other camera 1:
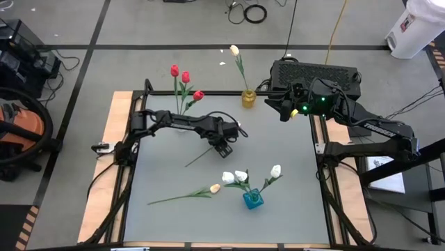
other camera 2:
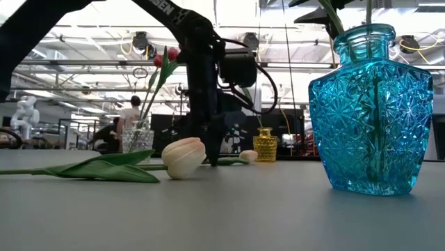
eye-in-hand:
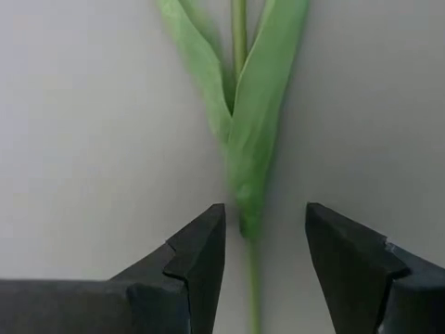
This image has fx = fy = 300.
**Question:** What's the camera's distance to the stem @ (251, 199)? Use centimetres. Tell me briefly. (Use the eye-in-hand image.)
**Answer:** 10.5 cm, roughly.

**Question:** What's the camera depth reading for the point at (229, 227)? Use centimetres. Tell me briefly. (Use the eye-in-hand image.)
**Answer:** Around 11.0 cm.

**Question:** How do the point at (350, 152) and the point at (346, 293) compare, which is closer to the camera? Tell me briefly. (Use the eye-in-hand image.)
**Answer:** The point at (346, 293), by the look of it.

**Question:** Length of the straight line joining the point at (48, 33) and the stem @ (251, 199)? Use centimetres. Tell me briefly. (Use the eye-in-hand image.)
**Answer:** About 8.8 cm.

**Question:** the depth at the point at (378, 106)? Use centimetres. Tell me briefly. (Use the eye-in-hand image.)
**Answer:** About 9.2 cm from the camera.

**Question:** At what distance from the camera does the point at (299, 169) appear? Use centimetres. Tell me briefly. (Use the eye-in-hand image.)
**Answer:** The depth is 10.1 cm.

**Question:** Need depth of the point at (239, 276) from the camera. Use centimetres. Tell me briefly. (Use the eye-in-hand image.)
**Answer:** Maybe 11.2 cm.

